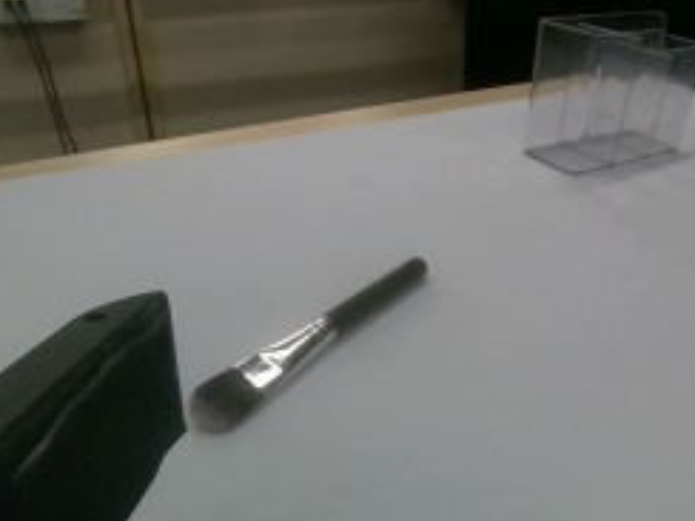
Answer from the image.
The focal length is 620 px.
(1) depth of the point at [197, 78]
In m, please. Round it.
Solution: 1.55 metres
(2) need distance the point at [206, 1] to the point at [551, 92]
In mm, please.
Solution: 1239 millimetres
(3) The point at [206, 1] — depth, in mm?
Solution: 1479 millimetres
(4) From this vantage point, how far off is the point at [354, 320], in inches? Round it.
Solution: 11 inches
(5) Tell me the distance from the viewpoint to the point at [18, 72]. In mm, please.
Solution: 1336 millimetres
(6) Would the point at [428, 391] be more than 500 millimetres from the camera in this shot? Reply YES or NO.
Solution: NO
